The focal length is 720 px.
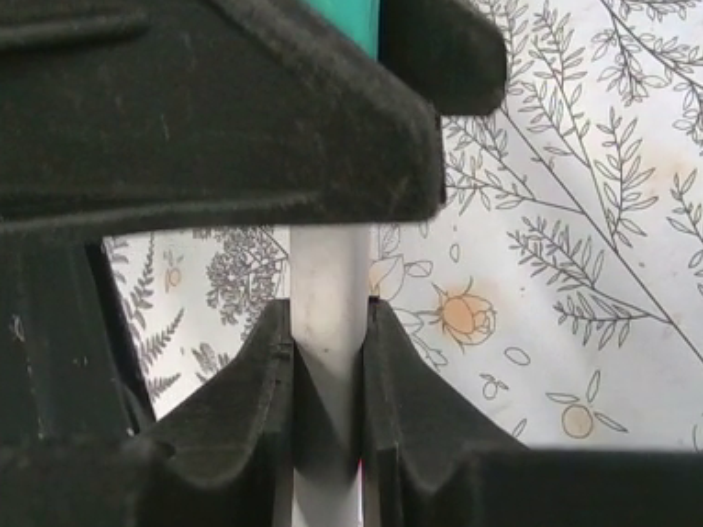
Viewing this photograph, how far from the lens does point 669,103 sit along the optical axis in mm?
204

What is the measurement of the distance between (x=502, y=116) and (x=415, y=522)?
0.20 metres

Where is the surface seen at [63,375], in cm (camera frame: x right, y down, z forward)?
(-14.7, 5.7, 36.8)

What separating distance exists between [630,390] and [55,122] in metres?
0.17

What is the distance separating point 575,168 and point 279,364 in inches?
5.63

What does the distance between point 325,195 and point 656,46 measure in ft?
0.55

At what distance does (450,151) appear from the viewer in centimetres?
24.5

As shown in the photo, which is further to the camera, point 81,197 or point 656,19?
point 656,19

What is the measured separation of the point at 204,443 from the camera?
7.7 centimetres

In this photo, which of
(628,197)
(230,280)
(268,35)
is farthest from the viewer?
(230,280)

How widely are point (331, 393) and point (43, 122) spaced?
6.1 centimetres

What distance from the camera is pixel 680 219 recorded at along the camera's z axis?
7.83 inches

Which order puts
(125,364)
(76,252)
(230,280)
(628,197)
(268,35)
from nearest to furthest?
(268,35) → (628,197) → (230,280) → (125,364) → (76,252)

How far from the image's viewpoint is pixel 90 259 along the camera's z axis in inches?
14.47

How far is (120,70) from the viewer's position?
7.8cm

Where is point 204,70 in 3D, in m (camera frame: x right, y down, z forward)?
(-0.016, -0.021, 0.076)

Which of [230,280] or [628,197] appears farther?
[230,280]

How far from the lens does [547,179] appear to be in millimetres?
223

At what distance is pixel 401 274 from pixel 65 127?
17.6cm

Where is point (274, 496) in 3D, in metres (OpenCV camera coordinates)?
(-0.009, 0.026, 0.081)

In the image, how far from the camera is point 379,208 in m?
0.08

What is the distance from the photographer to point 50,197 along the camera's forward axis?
88mm
